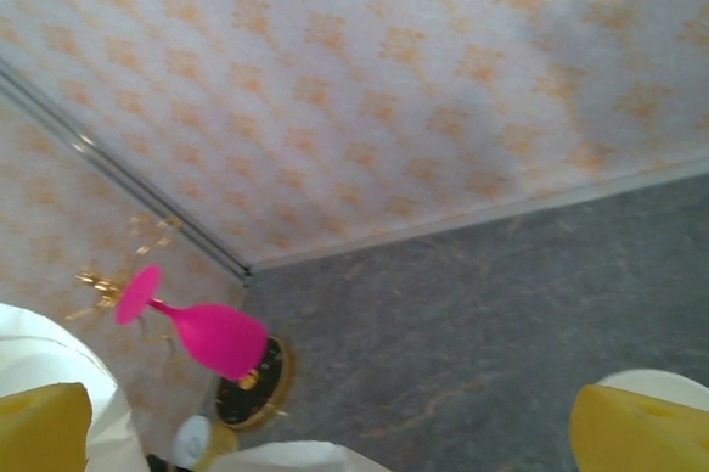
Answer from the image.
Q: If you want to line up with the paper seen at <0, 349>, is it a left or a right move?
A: Relative to my fingers, the paper seen at <0, 349> is on my left.
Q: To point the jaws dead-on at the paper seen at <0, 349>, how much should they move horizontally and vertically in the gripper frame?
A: To line the gripper up with the paper seen at <0, 349> in its own frame, it should move 5.5in to the left and 2.4in down.
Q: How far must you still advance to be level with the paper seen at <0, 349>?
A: The axial distance from the jaws to the paper seen at <0, 349> is 3.5in.
